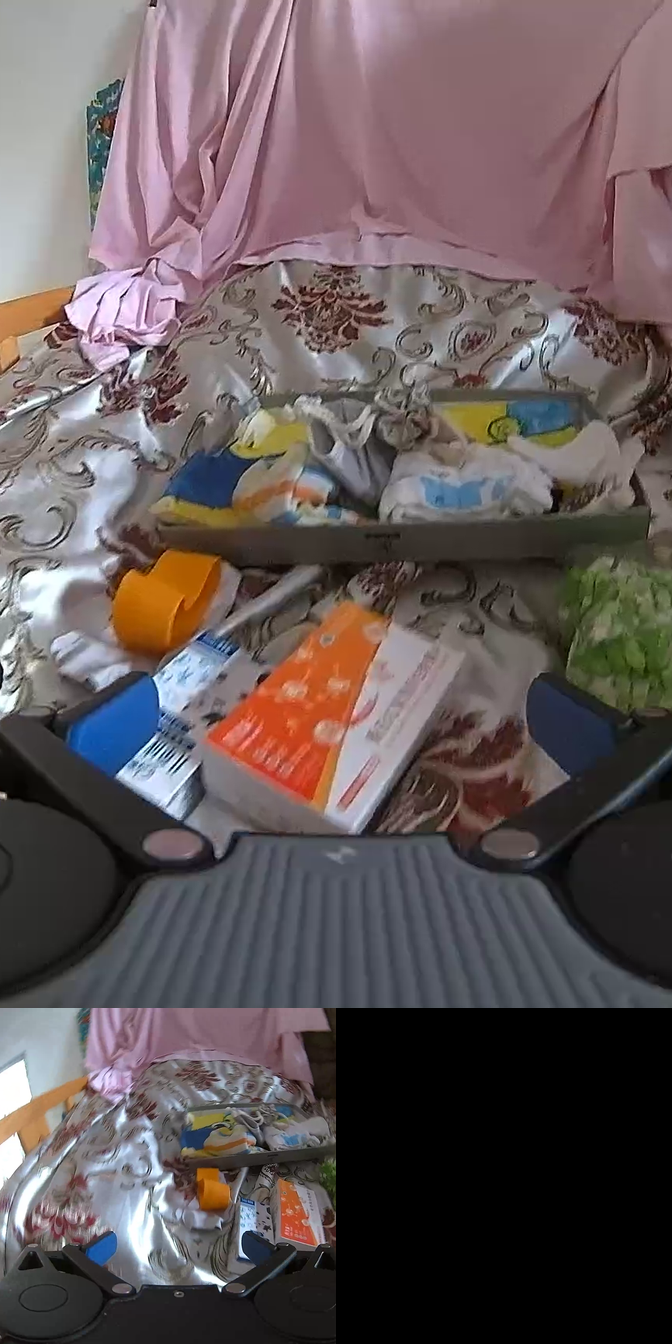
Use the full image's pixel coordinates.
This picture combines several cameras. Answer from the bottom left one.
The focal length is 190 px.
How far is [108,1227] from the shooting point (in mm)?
207

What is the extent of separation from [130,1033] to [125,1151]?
0.848 meters

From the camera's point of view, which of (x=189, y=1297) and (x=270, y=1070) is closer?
(x=189, y=1297)

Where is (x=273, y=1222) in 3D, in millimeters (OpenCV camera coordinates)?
(150, 65, 242)

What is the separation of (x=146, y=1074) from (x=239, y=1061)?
15.24 inches

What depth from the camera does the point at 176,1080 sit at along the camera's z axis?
2.064ft

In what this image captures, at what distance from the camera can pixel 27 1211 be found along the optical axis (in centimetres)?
22.7

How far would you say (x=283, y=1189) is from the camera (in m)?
0.270

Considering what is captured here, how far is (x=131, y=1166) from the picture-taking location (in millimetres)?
328

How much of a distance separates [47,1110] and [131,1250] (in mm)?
487

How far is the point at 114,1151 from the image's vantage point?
0.333m

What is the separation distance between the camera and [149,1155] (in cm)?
37.0

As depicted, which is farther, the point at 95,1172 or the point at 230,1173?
the point at 230,1173

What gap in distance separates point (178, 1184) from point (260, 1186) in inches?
5.83

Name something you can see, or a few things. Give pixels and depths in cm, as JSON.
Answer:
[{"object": "shiny floral bedspread", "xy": [115, 1168], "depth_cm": 30.6}]

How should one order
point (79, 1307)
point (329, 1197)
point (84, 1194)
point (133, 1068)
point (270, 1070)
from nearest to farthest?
point (79, 1307)
point (84, 1194)
point (329, 1197)
point (270, 1070)
point (133, 1068)

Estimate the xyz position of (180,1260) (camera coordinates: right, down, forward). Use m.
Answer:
(0.014, 0.097, 0.209)

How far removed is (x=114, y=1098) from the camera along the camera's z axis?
0.599 m
